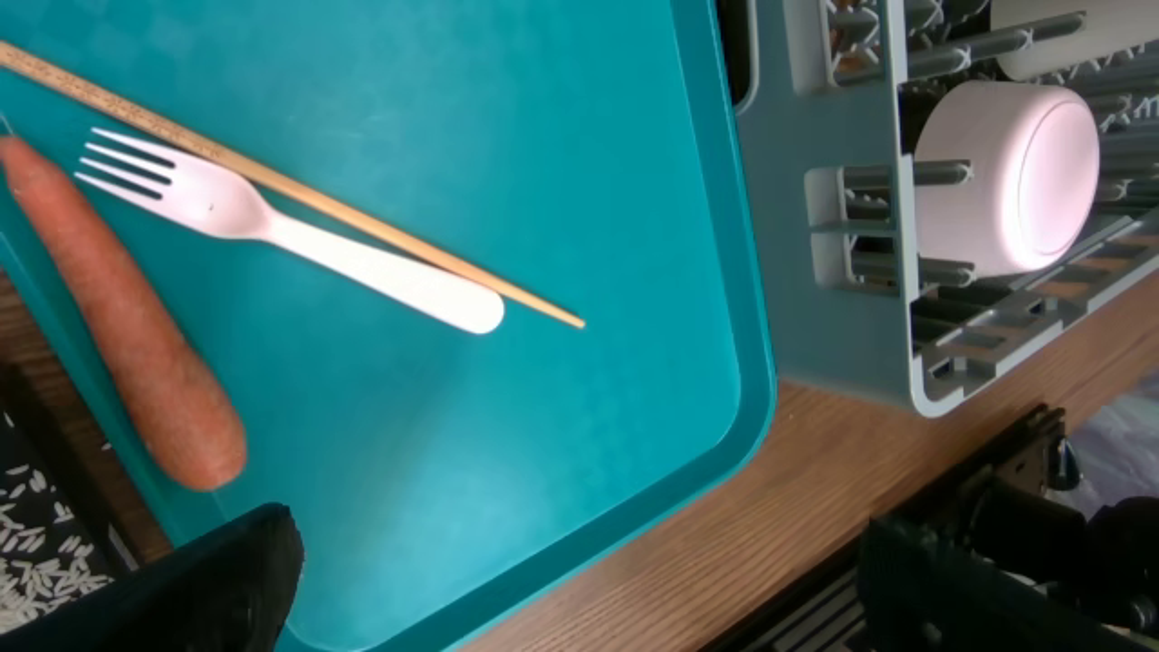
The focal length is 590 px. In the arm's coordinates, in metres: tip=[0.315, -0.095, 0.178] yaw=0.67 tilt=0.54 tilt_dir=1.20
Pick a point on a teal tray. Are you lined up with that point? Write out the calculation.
Teal tray: at (513, 124)
Where the gripper would land: (383, 331)
Gap right in the image ≈ 0.061 m
Gap up in the image ≈ 0.090 m
Image right, in the arm's axes = (cos(yaw), sin(yaw)) = (cos(0.67), sin(0.67)) = (0.784, 0.621)
Image up, in the arm's axes = (-sin(yaw), cos(yaw)) = (-0.621, 0.784)
Move = gap right * image right + gap up * image up = 0.061 * (0.784, 0.621) + 0.090 * (-0.621, 0.784) = (-0.008, 0.108) m
Target = tip + move = (0.315, -0.095) + (-0.008, 0.108) = (0.307, 0.013) m
Length of the move = sqrt((-0.008)^2 + 0.108^2) = 0.108 m
Lined up (within 0.02 m)? 0.108 >= 0.02, so no
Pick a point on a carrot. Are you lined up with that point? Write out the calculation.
Carrot: at (183, 415)
Where the gripper would land: (383, 331)
Gap right in the image ≈ -0.072 m
Gap up in the image ≈ -0.020 m
Image right, in the arm's axes = (cos(yaw), sin(yaw)) = (cos(0.67), sin(0.67)) = (0.784, 0.621)
Image up, in the arm's axes = (-sin(yaw), cos(yaw)) = (-0.621, 0.784)
Move = gap right * image right + gap up * image up = -0.072 * (0.784, 0.621) + (-0.020) * (-0.621, 0.784) = (-0.044, -0.060) m
Target = tip + move = (0.315, -0.095) + (-0.044, -0.060) = (0.271, -0.155) m
Length of the move = sqrt((-0.044)^2 + (-0.060)^2) = 0.074 m
Lined up (within 0.02 m)? 0.074 >= 0.02, so no
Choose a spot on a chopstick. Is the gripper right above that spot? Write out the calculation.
Chopstick: at (187, 138)
Where the gripper would land: (383, 331)
Gap right in the image ≈ -0.065 m
Gap up in the image ≈ 0.076 m
Image right, in the arm's axes = (cos(yaw), sin(yaw)) = (cos(0.67), sin(0.67)) = (0.784, 0.621)
Image up, in the arm's axes = (-sin(yaw), cos(yaw)) = (-0.621, 0.784)
Move = gap right * image right + gap up * image up = -0.065 * (0.784, 0.621) + 0.076 * (-0.621, 0.784) = (-0.098, 0.019) m
Target = tip + move = (0.315, -0.095) + (-0.098, 0.019) = (0.217, -0.076) m
Length of the move = sqrt((-0.098)^2 + 0.019^2) = 0.100 m
Lined up (within 0.02 m)? 0.100 >= 0.02, so no
